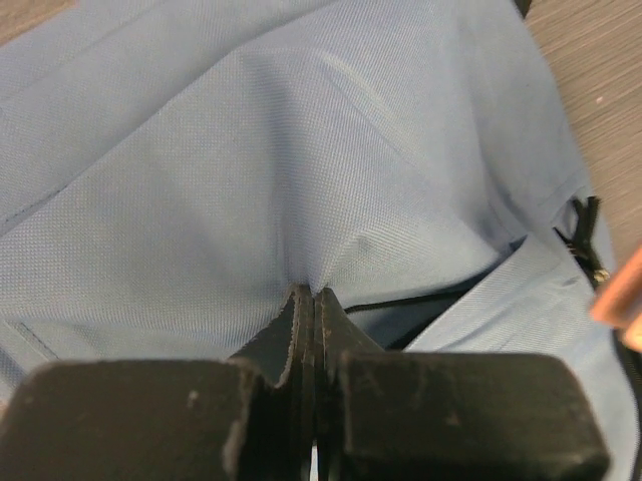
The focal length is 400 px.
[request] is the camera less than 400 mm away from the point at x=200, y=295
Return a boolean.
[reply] true
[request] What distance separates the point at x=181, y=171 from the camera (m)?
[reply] 0.162 m
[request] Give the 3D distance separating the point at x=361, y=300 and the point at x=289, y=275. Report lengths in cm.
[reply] 3.4 cm
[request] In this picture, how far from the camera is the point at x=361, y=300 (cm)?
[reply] 17.1 cm
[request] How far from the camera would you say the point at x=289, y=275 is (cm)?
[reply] 16.2 cm
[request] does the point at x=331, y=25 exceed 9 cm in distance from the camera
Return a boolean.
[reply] true
